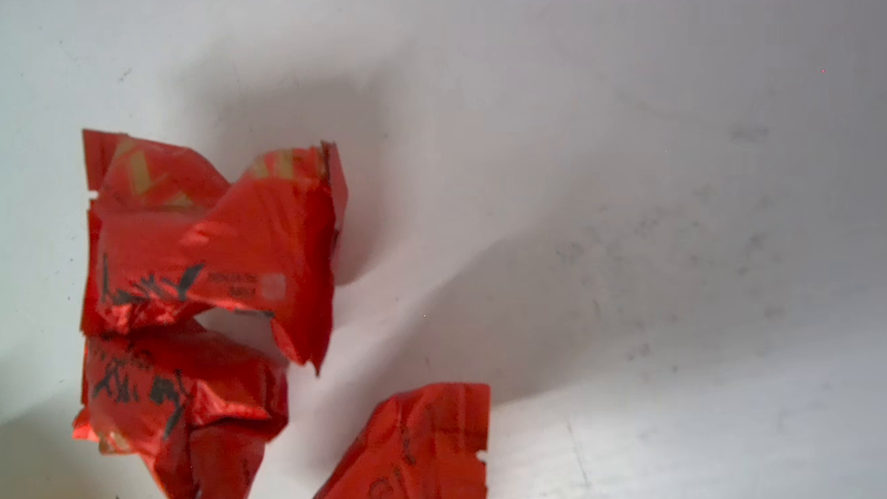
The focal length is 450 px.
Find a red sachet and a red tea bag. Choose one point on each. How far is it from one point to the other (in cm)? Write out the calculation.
Red sachet: pixel (199, 241), depth ≈ 10.5 cm
Red tea bag: pixel (181, 396), depth ≈ 11.7 cm
Offset across the image ≈ 3.8 cm
Depth offset = 11.7 − 10.5 = 1.2 cm
Distance = √(offset across the image² + depth offset²) = √(3.8² + 1.2²) = 4.0 cm
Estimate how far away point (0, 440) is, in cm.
23.4
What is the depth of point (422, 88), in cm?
12.2
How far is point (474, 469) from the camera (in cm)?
10.2
